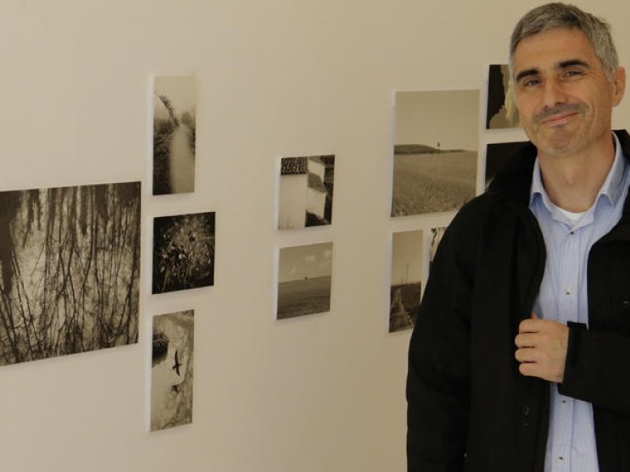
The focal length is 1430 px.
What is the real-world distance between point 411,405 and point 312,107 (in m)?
0.75

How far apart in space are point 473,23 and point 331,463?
3.62ft

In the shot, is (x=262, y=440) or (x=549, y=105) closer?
(x=549, y=105)

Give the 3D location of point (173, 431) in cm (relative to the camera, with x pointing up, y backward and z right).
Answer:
(-41, -297, -30)

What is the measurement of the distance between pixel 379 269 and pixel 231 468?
59 cm

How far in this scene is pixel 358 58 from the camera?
3.19 metres

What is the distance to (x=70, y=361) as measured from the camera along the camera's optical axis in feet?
9.04

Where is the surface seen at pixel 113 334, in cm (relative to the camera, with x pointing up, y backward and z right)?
(-19, -282, -40)

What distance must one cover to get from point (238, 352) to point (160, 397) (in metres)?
0.23

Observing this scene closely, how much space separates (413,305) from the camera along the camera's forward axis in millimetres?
3439

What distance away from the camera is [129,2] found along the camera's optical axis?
273cm

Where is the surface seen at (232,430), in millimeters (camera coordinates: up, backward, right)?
(-421, -3092, -178)

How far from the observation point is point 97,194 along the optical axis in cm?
273

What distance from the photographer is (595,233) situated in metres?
2.61

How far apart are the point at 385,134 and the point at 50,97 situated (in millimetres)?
917

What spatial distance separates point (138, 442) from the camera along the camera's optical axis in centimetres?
291

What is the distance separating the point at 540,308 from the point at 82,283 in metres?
0.87

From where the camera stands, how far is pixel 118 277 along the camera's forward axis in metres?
2.80

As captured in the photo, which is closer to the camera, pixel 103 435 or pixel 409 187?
pixel 103 435

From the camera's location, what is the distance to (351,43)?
10.4ft
